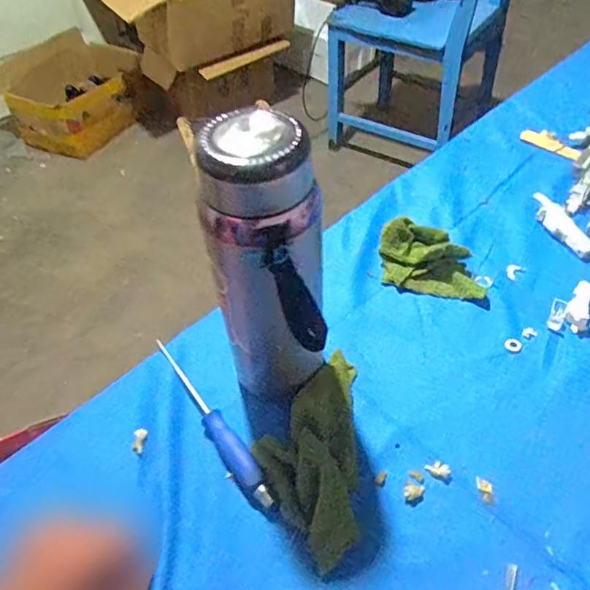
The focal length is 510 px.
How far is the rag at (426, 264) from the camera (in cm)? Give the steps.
Edges: (382, 272), (487, 289)
Real size parallel to the image plane ~ 10.8 cm
Apparent size = sqrt((487 - 382)**2 + (289 - 272)**2) = 106 px
Depth = focal length * real size / apparent size = 510 * 10.8 / 106 = 52.0 cm
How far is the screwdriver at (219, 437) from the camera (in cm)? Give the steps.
Edges: (161, 342), (258, 511)
Real size parallel to the image plane ~ 16.3 cm
Apparent size = sqrt((258 - 161)**2 + (511 - 342)**2) = 195 px
Depth = focal length * real size / apparent size = 510 * 16.3 / 195 = 42.6 cm
